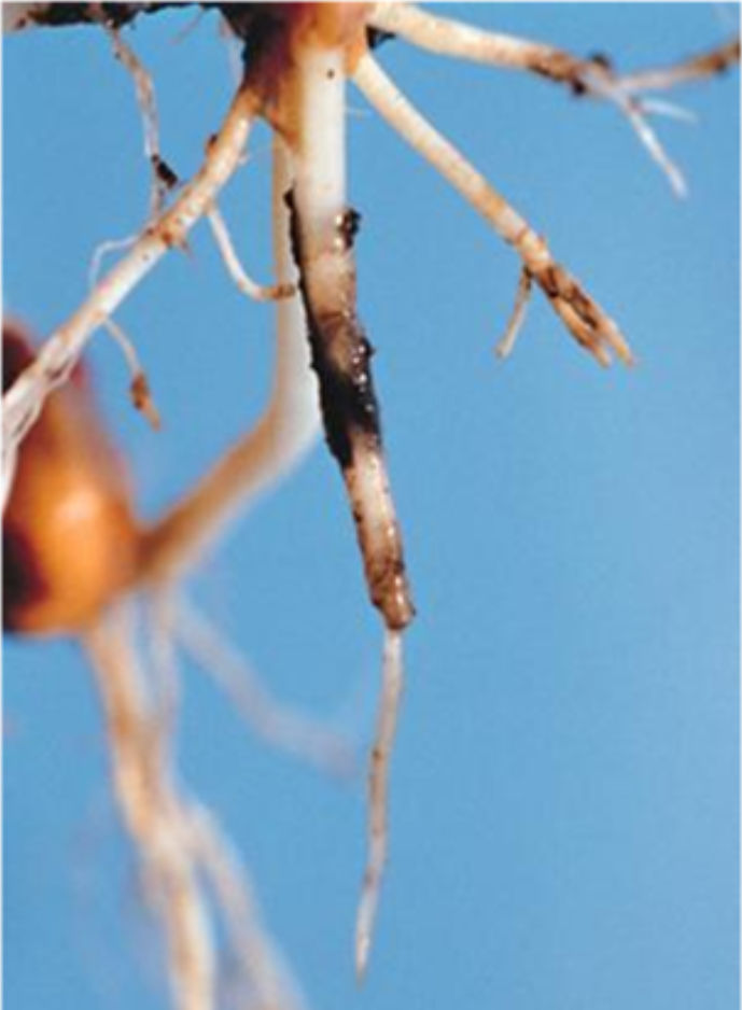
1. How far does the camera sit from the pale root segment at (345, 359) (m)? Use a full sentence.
Looking through the camera, the pale root segment at (345, 359) is about 0.112 m away.
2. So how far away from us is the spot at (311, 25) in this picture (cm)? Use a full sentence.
The distance between the lens and the spot at (311, 25) is 11.1 cm.
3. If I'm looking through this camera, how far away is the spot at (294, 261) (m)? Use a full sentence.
The z-distance from the camera to the spot at (294, 261) is 0.114 m.
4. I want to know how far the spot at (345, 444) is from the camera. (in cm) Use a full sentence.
Along the camera's viewing axis, the spot at (345, 444) is 11.3 cm out.
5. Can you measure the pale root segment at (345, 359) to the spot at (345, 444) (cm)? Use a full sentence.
The distance of the pale root segment at (345, 359) from the spot at (345, 444) is about 0.3 cm.
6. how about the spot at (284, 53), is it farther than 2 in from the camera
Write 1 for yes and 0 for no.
1
